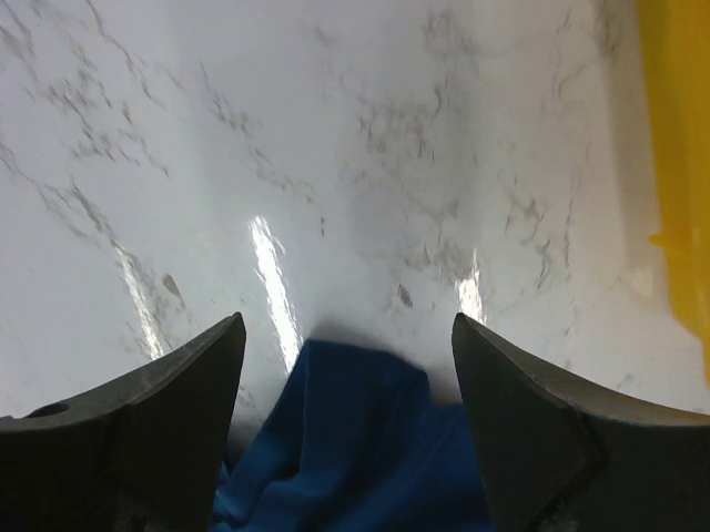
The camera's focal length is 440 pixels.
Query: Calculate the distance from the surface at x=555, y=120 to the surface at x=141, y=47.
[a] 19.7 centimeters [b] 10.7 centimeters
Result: [a]
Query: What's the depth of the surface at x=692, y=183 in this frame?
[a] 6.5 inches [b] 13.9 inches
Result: [a]
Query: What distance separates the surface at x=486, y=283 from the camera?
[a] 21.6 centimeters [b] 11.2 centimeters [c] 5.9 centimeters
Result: [a]
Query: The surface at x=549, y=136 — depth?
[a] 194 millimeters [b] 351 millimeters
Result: [a]
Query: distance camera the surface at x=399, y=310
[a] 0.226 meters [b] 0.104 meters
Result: [a]
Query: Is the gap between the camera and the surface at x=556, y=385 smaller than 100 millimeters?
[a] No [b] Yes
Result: [b]
